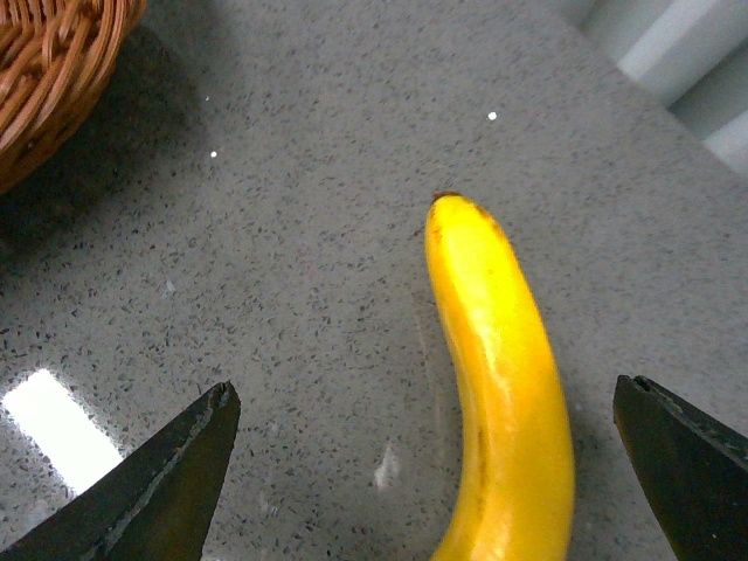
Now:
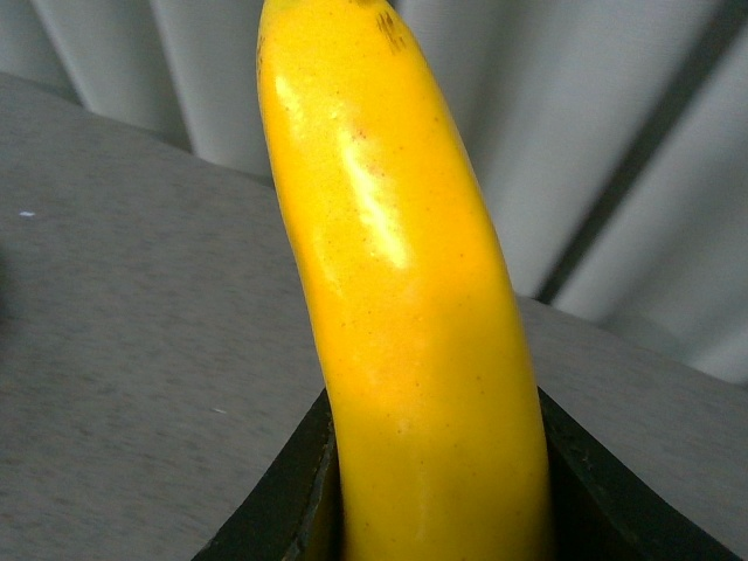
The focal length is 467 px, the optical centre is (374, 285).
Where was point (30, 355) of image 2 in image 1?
[231, 179]
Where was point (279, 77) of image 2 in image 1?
moved
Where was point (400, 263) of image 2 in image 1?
moved
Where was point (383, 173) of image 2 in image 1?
moved
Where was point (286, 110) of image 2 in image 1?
moved
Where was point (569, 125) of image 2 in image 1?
out of view
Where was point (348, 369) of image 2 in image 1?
moved
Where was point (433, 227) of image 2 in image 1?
moved
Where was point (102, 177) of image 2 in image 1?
out of view
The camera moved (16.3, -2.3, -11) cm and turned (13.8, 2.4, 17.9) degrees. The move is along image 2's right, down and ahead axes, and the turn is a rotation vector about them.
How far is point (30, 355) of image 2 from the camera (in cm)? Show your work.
In image 1: (231, 179)
Lens distortion: small
Corrected for the turn = (231, 179) rotated by (-13.8, -2.4, -17.9) degrees = (203, 343)
Disparity in x = 203 − 30 = 173 px
Pixels from centre = 203 − 374 = -171 px
Depth = (focal length × move right − pixels from centre × move ahead) ÷ disparity = (467 × 16.3 − (-171) × (-11)) ÷ 173 = (7612.1 − 1881) ÷ 173 = 5731.1 ÷ 173 = 33.1 cm
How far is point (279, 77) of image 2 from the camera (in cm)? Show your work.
In image 1: it moved, so can't triangulate
Depth ≈ 7.8 cm
